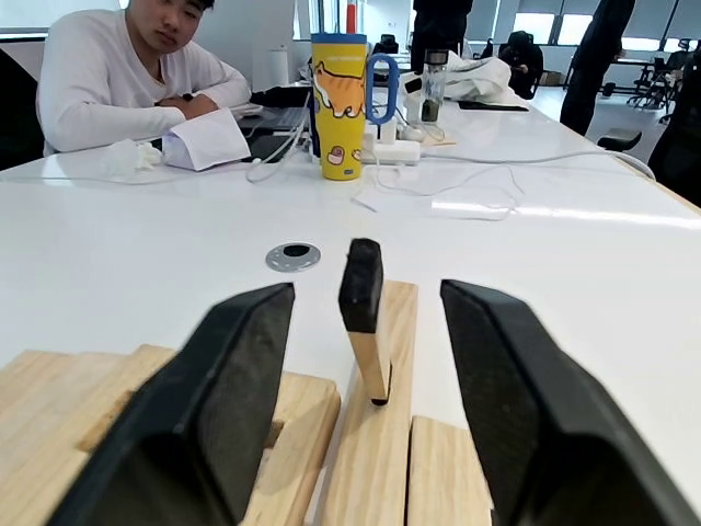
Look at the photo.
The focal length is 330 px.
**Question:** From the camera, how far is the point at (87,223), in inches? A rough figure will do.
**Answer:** The depth is 17 inches.

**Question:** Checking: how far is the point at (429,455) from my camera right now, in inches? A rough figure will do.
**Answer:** It's roughly 6 inches from the lens.

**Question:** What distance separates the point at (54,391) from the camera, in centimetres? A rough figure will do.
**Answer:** I'd say 19 centimetres.

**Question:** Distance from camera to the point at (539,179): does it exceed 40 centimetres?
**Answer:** Yep.

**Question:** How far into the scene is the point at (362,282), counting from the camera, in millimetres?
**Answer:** Approximately 105 millimetres.

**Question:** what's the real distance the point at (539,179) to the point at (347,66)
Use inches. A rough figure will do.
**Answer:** That's roughly 14 inches.

